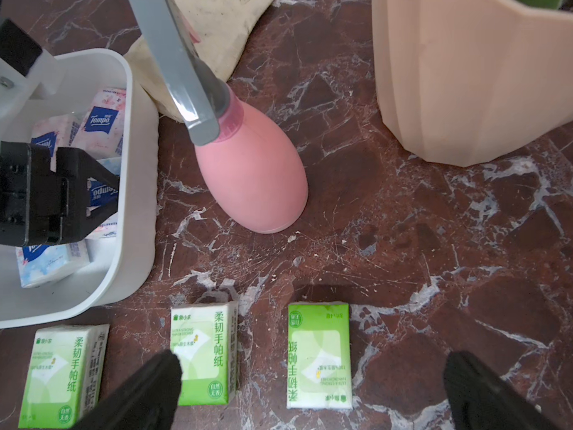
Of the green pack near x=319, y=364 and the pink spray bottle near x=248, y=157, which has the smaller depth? The pink spray bottle
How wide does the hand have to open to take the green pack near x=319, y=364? 5cm
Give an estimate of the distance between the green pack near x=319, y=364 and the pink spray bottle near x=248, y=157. 16cm
